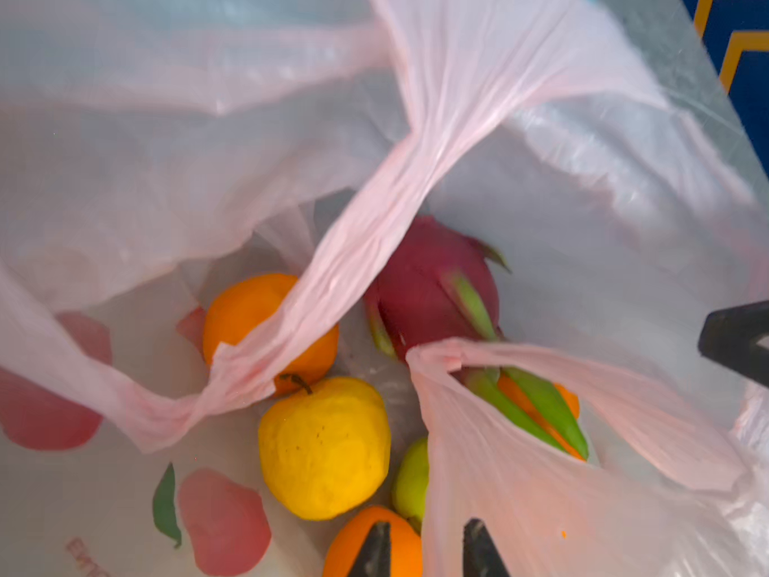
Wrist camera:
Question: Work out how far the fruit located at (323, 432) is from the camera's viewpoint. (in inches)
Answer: about 8 inches

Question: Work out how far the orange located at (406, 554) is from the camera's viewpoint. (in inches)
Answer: about 8 inches

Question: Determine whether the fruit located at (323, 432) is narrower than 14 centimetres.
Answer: yep

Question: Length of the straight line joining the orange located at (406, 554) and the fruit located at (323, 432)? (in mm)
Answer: about 77 millimetres

